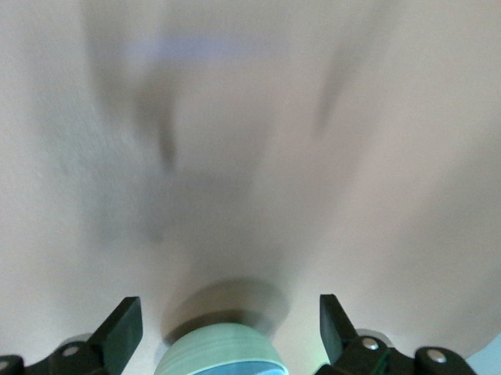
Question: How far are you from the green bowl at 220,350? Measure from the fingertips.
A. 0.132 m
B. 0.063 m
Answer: A

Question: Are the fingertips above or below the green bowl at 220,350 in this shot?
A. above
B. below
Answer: A

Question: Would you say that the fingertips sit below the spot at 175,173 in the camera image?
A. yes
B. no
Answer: A

